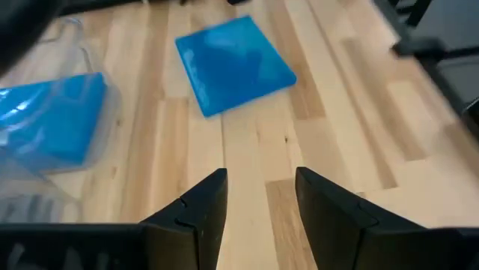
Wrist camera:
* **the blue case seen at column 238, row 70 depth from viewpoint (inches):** 15
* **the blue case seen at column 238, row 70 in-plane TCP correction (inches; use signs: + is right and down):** [-1, -1]
